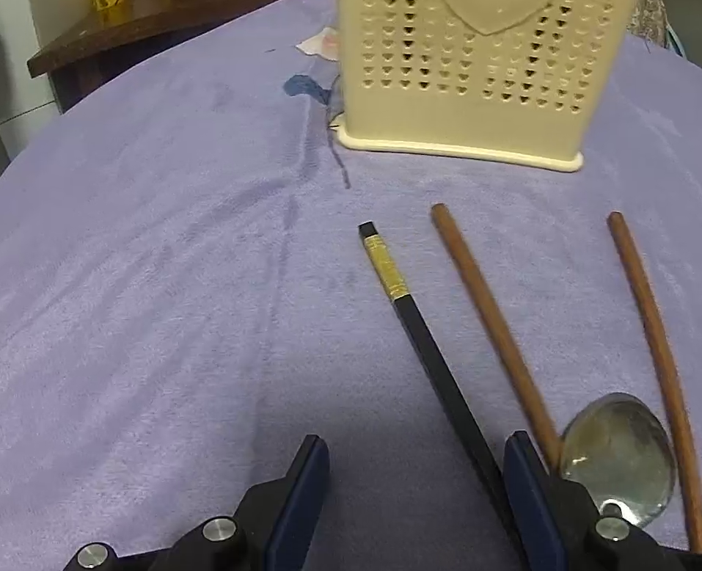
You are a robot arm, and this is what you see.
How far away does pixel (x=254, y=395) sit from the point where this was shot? Roughly 137 millimeters.
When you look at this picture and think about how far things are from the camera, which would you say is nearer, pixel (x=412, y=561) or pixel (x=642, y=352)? Pixel (x=412, y=561).
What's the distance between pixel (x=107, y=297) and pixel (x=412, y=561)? Roughly 150 millimeters.
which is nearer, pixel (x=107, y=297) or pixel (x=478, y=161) Pixel (x=107, y=297).
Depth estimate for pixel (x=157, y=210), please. Roughly 200 millimeters.
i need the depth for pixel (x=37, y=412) Roughly 133 millimeters.
